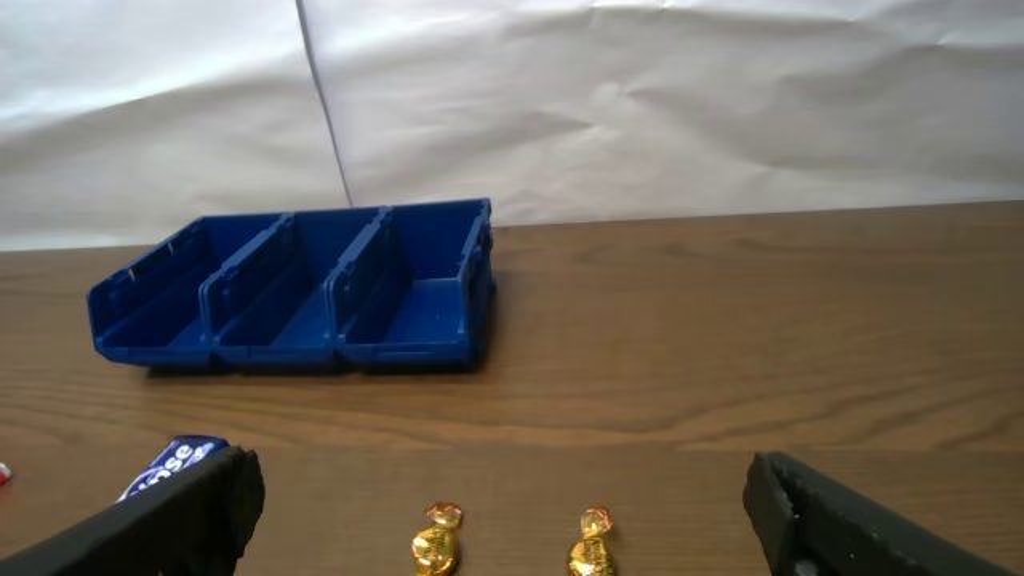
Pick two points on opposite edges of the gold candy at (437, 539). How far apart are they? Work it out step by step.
True size ≈ 2.0 cm
Endpoints: (417, 537), (457, 541)
Size in the image = √((457 - 417)² + (541 - 537)²) = 40 px
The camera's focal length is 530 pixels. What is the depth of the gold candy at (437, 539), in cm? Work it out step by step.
Depth = focal length · true size / size in the image = 530 · 2.0 / 40 = 26.5 cm
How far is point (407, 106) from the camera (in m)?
0.555
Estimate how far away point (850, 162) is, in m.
0.534
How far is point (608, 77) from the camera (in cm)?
51.8
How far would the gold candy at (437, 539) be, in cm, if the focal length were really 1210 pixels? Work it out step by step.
Depth = focal length · true size / size in the image = 1210 · 2.0 / 40 = 60.5 cm
